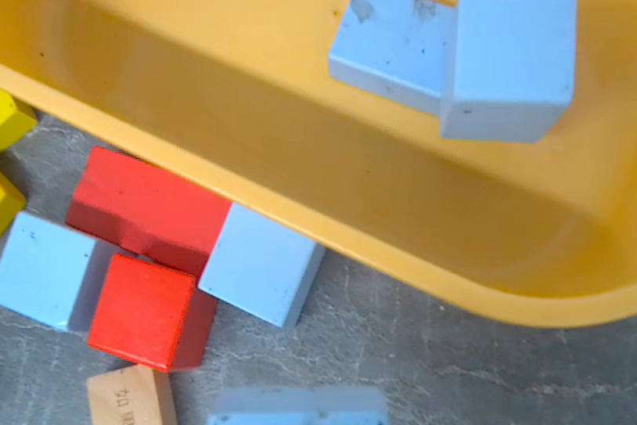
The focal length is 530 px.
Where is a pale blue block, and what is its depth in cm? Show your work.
Pixel: (264, 259)
Edge pixels: (215, 246), (309, 288)
Apparent size = sqrt((309 - 215)**2 + (288 - 246)**2) = 103 px
Real size ~ 3.2 cm
Depth = focal length * real size / apparent size = 530 * 3.2 / 103 = 16.5 cm
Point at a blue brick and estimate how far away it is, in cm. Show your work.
Pixel: (509, 87)
Edge pixels: (450, 61), (574, 68)
Apparent size = sqrt((574 - 450)**2 + (68 - 61)**2) = 124 px
Real size ~ 3.2 cm
Depth = focal length * real size / apparent size = 530 * 3.2 / 124 = 13.7 cm
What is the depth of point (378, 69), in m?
0.174
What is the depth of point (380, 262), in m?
0.120
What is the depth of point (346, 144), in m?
0.188
